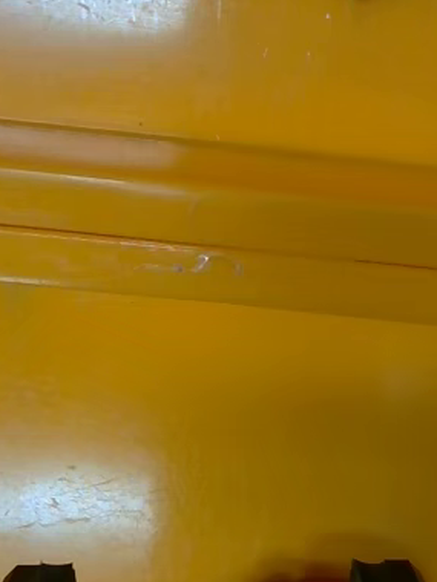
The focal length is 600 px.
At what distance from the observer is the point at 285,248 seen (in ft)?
0.502

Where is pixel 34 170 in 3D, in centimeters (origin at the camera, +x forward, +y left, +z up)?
(14.9, 4.5, 3.0)

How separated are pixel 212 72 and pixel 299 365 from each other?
111 mm

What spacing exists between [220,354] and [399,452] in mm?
85

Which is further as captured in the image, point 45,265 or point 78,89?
point 78,89

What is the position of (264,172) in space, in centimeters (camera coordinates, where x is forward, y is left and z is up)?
(19.3, -1.5, 3.8)

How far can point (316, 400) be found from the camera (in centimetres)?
23.6

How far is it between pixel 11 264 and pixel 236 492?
0.475ft

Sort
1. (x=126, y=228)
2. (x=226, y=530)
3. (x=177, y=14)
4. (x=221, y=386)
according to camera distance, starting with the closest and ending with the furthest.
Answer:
1. (x=126, y=228)
2. (x=177, y=14)
3. (x=221, y=386)
4. (x=226, y=530)

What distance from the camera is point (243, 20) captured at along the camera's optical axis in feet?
0.639

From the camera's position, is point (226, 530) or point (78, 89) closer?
point (78, 89)

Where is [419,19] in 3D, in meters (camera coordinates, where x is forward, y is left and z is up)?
(0.194, -0.065, 0.088)

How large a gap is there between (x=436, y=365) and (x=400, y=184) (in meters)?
0.074

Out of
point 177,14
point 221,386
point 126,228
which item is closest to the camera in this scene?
point 126,228

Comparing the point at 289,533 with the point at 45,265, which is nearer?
the point at 45,265

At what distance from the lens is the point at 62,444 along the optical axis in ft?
0.796

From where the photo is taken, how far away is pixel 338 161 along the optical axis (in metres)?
0.208

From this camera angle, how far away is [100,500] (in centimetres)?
25.1

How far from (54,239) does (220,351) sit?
0.095 metres

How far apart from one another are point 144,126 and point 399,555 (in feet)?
0.683

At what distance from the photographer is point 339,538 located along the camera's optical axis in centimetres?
25.7

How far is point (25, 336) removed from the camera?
228mm

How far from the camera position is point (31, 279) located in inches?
6.17
